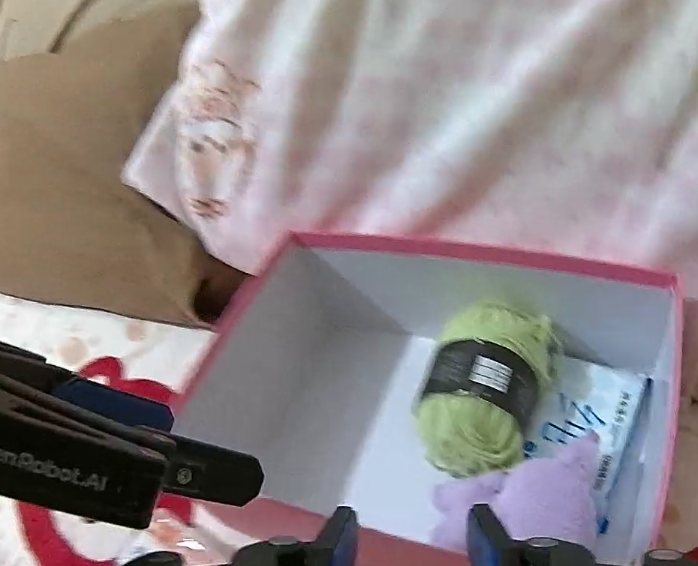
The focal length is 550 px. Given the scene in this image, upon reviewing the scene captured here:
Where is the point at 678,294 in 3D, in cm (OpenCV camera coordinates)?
(19.5, 0.0, 29.3)

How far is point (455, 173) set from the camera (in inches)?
15.12

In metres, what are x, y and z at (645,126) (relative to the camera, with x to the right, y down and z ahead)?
(0.177, -0.105, 0.303)

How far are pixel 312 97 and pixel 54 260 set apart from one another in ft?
1.364

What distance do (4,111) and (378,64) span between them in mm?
641

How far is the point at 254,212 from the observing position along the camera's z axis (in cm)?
46.5

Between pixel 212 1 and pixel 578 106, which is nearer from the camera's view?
pixel 578 106

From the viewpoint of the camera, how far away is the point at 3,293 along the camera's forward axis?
734mm

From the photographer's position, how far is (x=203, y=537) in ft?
1.203

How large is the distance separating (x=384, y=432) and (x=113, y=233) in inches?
14.37

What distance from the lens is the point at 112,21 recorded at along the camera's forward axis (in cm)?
63.7

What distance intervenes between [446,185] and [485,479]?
0.668 feet

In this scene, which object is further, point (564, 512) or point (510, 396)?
point (510, 396)

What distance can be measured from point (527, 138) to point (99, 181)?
17.51 inches

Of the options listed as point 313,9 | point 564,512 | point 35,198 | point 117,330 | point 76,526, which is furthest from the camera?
point 35,198

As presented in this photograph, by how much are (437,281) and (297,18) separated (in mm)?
223

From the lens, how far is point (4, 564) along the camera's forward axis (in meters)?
0.388

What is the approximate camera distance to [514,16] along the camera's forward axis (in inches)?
12.61

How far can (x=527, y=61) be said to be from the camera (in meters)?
0.326

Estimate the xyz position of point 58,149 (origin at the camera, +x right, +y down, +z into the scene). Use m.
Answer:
(-0.351, -0.176, 0.604)

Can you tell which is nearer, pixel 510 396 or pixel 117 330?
pixel 510 396

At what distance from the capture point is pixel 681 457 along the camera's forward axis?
321 millimetres

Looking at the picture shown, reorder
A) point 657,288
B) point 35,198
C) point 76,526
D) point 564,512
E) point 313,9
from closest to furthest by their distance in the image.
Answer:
point 564,512 → point 657,288 → point 313,9 → point 76,526 → point 35,198
